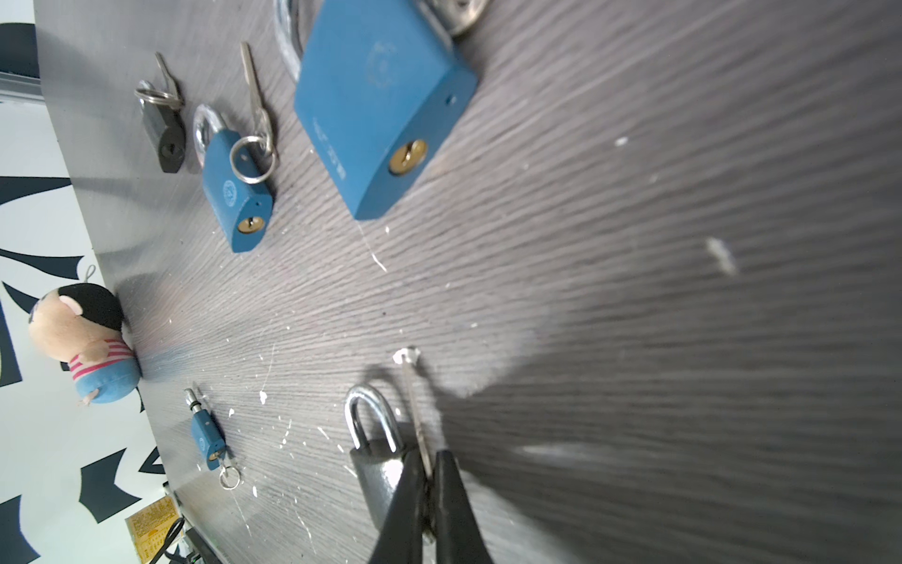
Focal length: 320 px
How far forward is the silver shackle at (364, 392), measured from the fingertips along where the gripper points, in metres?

Approx. 0.023 metres

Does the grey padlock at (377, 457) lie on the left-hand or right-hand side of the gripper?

Left

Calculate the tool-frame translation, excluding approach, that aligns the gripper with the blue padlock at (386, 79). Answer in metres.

Left: 0.008 metres / up: 0.094 metres

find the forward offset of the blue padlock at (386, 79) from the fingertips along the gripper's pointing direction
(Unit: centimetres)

Approx. 1.7 centimetres

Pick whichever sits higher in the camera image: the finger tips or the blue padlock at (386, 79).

The blue padlock at (386, 79)

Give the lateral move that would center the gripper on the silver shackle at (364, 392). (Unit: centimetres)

Left: 2.2 centimetres

